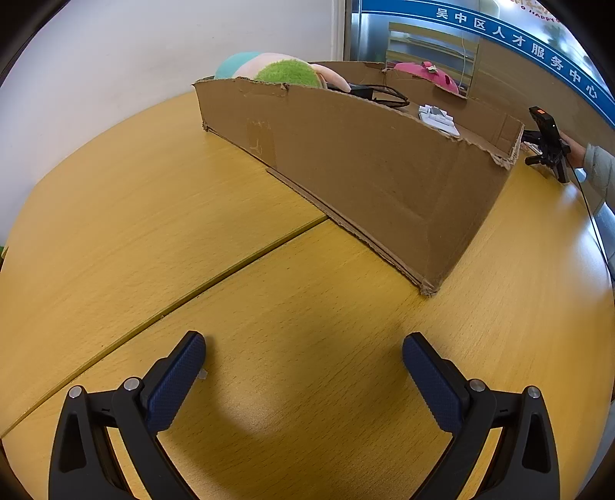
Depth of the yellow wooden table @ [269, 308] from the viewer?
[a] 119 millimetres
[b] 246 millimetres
[a]
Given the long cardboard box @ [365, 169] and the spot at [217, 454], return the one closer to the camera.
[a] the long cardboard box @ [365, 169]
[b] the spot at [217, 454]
[b]
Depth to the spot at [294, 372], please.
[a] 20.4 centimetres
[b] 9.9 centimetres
[b]
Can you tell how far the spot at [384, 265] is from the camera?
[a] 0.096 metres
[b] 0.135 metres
[b]
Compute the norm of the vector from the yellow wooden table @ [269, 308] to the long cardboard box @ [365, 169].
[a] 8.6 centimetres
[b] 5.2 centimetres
[a]
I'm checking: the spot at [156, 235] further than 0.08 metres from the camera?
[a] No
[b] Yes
[b]
